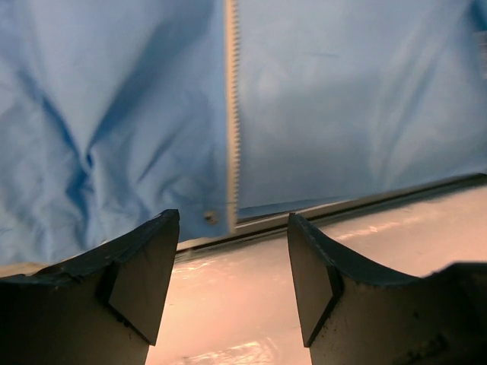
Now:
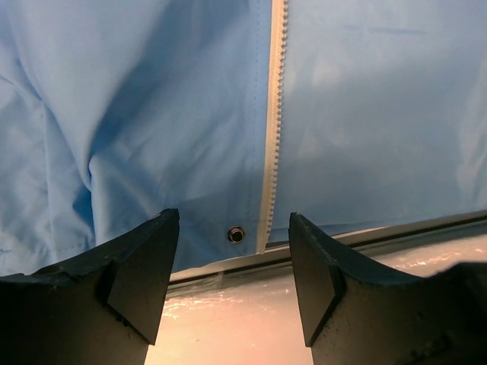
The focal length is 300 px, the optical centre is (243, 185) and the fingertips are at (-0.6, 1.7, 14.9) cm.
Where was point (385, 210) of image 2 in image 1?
[316, 191]
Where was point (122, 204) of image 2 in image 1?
[115, 182]
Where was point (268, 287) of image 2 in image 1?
[230, 258]
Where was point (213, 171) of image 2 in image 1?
[189, 162]
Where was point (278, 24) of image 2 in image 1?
[230, 44]
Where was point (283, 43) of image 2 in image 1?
[234, 59]
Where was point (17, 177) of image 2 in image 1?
[17, 169]
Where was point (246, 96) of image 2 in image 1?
[209, 99]
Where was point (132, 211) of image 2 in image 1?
[123, 189]
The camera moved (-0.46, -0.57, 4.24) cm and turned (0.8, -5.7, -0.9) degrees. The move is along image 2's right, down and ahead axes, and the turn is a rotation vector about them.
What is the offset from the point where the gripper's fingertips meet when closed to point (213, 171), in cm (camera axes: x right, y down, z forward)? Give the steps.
Match in image 1: (189, 162)
Lens distortion: small
Without the rotation = (189, 162) rotated by (-0.8, 5.7, 0.9) degrees = (220, 166)
Parallax in x = 220 - 213 = 7 px, too small to triangulate
Depth by eye ≈ 15.3 cm
Right of the camera = (x - centre x) × depth / focal length = (213 - 243) × 15.3 / 300 = -1.5 cm
Down from the camera = (y - centre y) × depth / focal length = (171 - 185) × 15.3 / 300 = -0.7 cm
Offset = (right, down, depth) - fingertips = (-1.5, -0.7, 15.3) - (-0.6, 1.7, 14.9) = (-0.9, -2.4, 0.4) cm
Between the fingers? no
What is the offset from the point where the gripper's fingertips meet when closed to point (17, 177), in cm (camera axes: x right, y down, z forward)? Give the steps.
Match in image 1: (17, 169)
Lens distortion: small
Without the rotation = (17, 169) rotated by (-0.8, 5.7, 0.9) degrees = (61, 171)
Parallax in x = 61 - 17 = 44 px
Pixels from centre = 61 - 243 = -182 px
Depth = (focal length × move right - pixels from centre × move ahead) / parallax = (300 × (-0.46) - (-182) × 4.24) / 44 = (-138 - (-771.68)) / 44 = 633.68 / 44 = 14.4 cm
Right of the camera ≈ -11.0 cm
Down from the camera ≈ -0.4 cm
Offset = (right, down, depth) - fingertips = (-11.0, -0.4, 14.4) - (-0.6, 1.7, 14.9) = (-10.4, -2.1, -0.5) cm
Between the fingers? no
